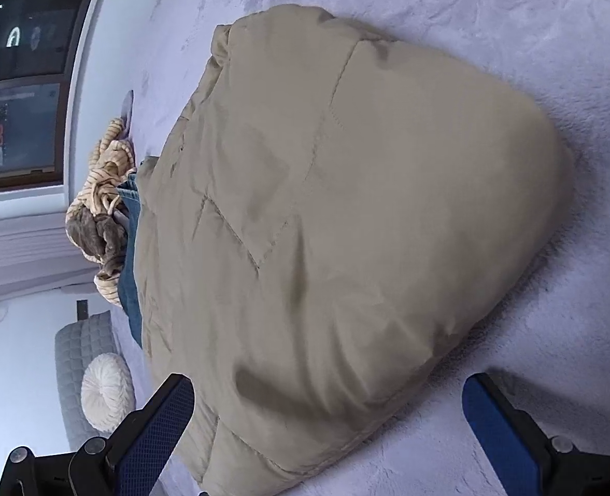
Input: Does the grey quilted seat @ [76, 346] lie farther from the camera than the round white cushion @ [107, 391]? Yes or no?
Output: yes
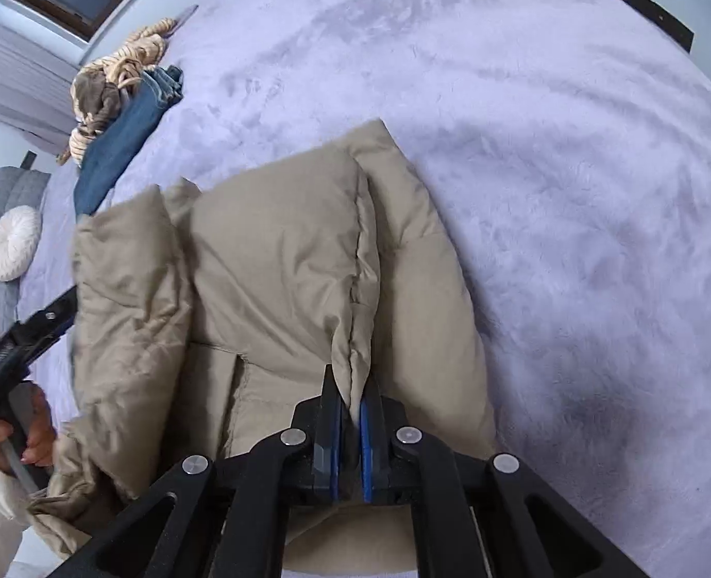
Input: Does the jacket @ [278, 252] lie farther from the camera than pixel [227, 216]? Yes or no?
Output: no
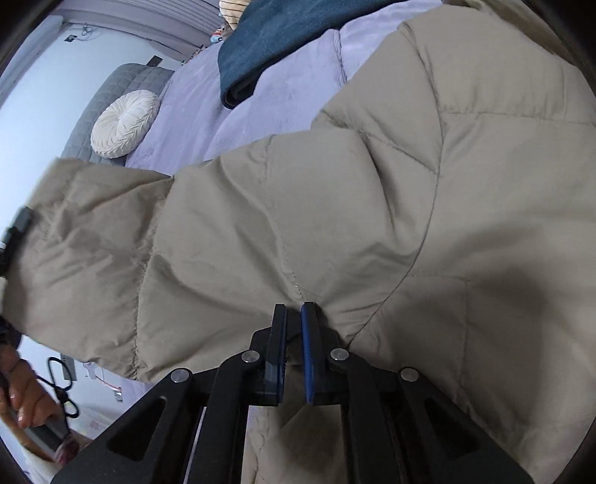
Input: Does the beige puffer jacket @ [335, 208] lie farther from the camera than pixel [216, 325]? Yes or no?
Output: no
